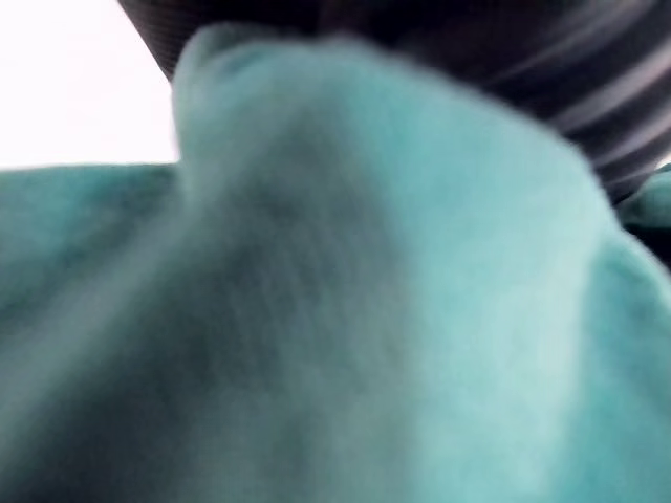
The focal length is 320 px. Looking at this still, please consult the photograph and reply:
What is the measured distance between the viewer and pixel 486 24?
3.18 inches

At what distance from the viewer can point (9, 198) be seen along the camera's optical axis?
0.193 ft

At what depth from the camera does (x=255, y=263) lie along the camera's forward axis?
0.165 ft

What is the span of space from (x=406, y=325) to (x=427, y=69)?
6.3 centimetres

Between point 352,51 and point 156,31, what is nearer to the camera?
point 352,51

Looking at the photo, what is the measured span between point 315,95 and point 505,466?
6.2 cm

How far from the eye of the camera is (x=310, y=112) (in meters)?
0.052

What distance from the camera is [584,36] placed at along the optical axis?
0.084 meters

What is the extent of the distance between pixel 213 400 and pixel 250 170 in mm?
37

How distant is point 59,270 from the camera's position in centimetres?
5.6

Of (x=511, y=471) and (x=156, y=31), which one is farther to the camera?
(x=156, y=31)

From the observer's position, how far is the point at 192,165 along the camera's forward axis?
0.061m

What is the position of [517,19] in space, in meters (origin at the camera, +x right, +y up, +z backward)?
(0.039, 0.055, -0.071)

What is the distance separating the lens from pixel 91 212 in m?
0.062

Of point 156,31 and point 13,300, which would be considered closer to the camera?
point 13,300

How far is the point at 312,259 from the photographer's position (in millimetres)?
50

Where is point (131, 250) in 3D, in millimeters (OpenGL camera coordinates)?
(-37, 2, -56)

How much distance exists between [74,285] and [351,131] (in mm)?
54

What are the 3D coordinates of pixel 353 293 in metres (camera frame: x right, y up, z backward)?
(0.002, -0.005, -0.050)

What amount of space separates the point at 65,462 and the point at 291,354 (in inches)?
1.15
